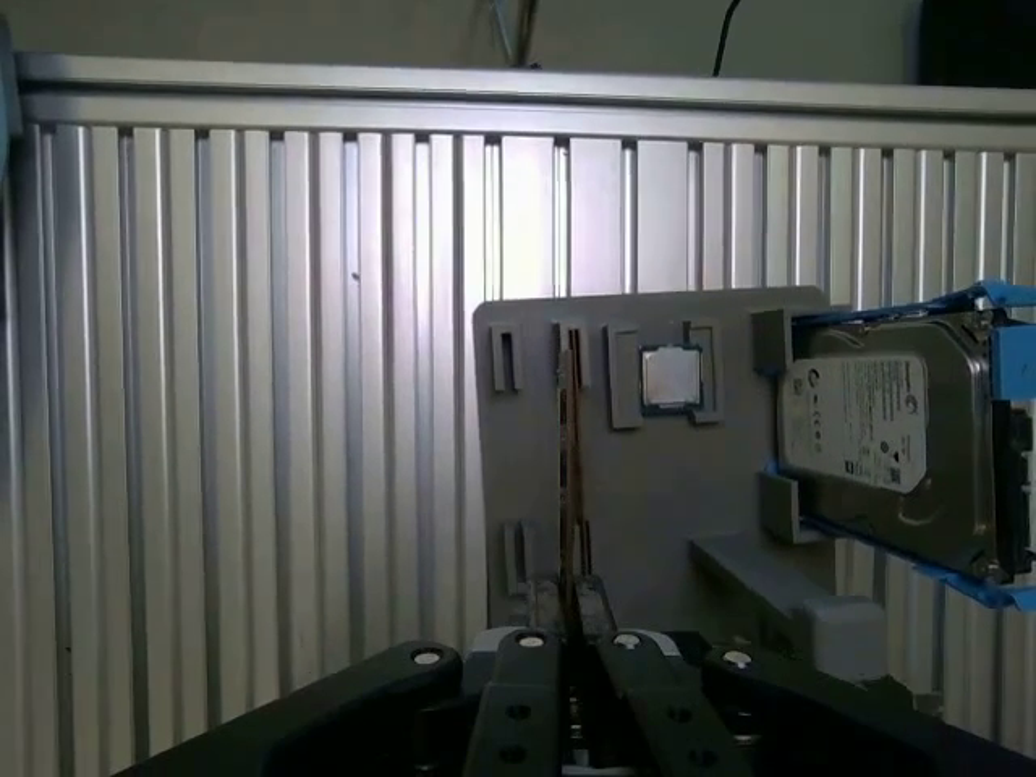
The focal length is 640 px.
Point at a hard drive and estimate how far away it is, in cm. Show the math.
Position in the image: (904, 454)
Edges: (902, 311), (907, 554)
Span in pixels = sqrt((907 - 902)^2 + (554 - 311)^2) = 243 px
True span: about 10.1 cm
Depth = focal length * true span / span in pixels = 640 * 10.1 / 243 = 26.6 cm
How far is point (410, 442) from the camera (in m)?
0.361
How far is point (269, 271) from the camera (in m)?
0.351
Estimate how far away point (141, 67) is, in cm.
33.5
